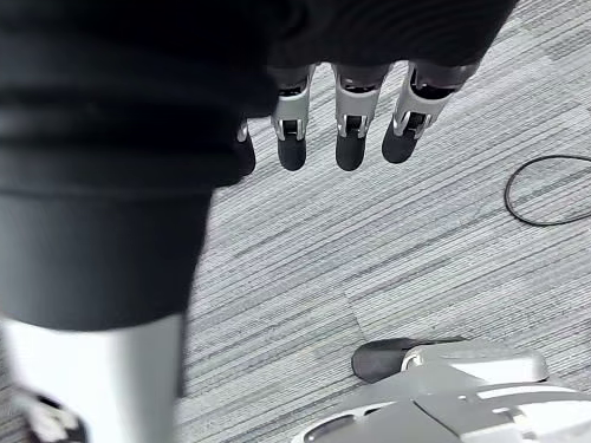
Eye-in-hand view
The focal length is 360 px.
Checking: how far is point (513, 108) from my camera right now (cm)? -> 63.0
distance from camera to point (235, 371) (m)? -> 0.649
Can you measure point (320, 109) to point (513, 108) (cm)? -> 34.4
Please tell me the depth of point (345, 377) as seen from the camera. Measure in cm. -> 59.3
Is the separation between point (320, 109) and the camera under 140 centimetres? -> yes
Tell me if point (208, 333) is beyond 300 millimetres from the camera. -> yes
